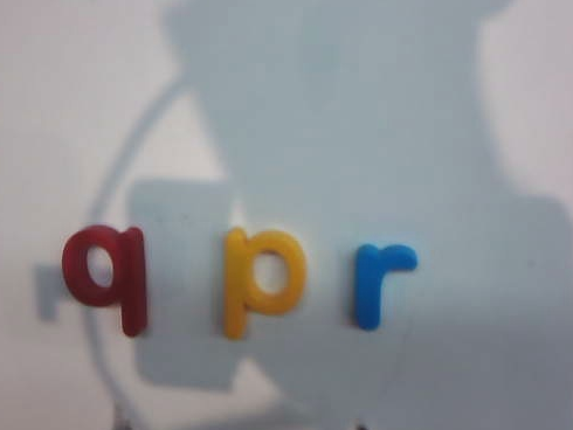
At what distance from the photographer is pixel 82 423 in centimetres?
17.0

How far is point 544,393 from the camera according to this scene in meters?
0.148

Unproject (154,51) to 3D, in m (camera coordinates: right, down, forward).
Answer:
(-0.034, -0.043, 0.141)

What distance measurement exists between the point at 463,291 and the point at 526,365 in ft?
0.091

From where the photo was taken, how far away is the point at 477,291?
5.67 inches

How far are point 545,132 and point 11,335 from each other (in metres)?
0.164

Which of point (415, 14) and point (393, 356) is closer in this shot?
point (415, 14)

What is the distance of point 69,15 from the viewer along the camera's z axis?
0.466 feet

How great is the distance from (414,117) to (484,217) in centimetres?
3.2

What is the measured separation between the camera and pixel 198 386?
162 millimetres

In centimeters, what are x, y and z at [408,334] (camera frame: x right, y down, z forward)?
(3.5, 3.4, 14.9)

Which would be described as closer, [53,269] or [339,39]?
[339,39]

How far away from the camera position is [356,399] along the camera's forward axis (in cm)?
15.6

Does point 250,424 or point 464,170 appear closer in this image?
point 464,170

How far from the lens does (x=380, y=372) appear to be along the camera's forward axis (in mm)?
153

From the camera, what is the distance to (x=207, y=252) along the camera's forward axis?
0.152m

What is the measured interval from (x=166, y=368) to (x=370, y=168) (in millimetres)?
86

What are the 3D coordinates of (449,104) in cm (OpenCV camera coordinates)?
(4.1, -2.8, 13.5)

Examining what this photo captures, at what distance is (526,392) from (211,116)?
11.6 cm

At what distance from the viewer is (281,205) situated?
14.6cm

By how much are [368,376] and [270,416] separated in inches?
1.30
